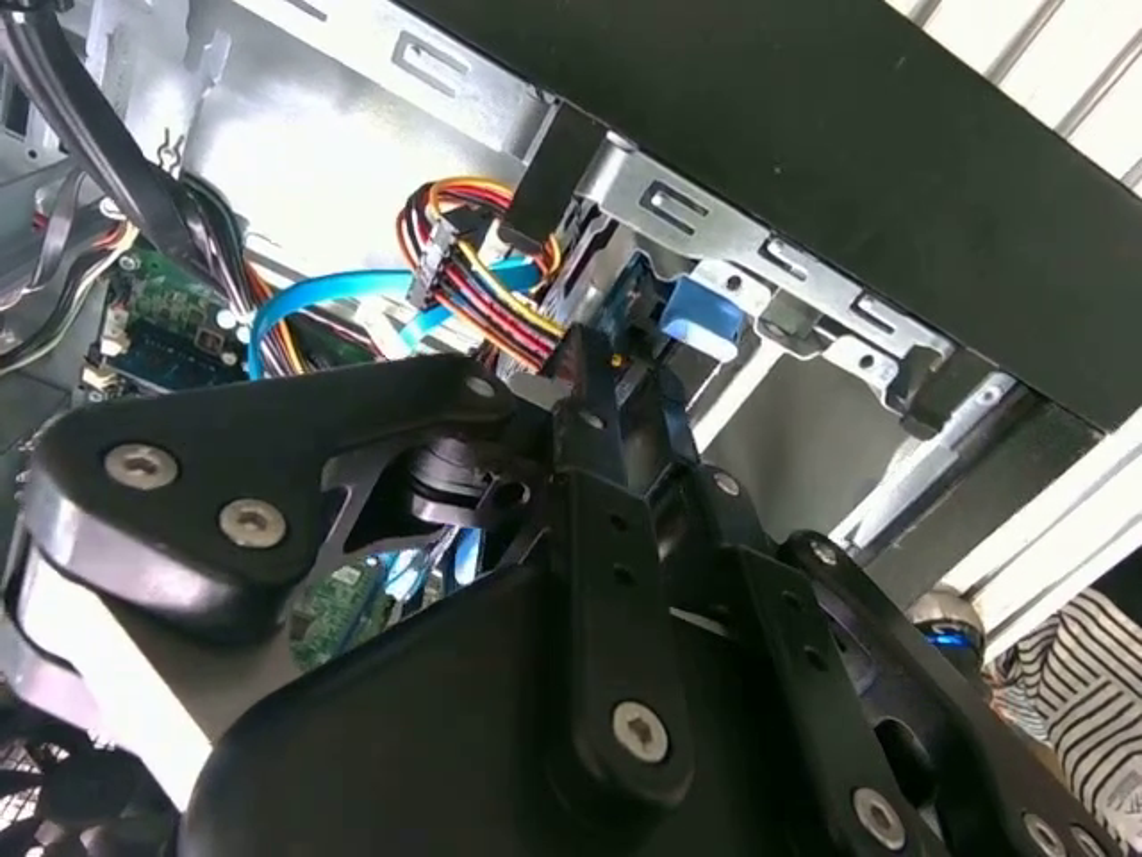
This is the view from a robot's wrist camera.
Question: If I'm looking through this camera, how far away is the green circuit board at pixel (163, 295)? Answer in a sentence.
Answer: Along the camera's viewing axis, the green circuit board at pixel (163, 295) is 29.5 centimeters out.

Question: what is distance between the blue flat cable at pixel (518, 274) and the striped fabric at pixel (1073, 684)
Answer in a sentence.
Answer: The distance separating the blue flat cable at pixel (518, 274) and the striped fabric at pixel (1073, 684) is roughly 74.7 centimeters.

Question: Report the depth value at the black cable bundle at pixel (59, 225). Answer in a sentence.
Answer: Seen from the camera, the black cable bundle at pixel (59, 225) lies at a depth of 21.2 centimeters.

